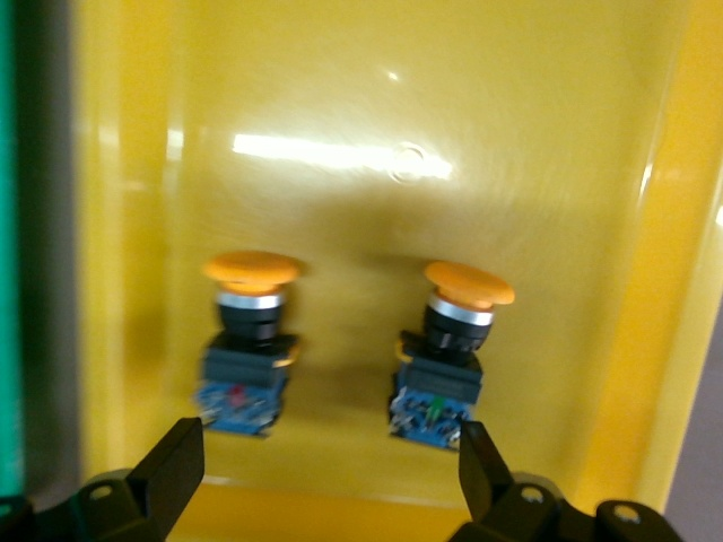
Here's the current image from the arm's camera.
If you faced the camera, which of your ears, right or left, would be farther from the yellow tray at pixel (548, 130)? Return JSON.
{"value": "right"}
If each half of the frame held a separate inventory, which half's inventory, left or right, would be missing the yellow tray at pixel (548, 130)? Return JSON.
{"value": "left"}
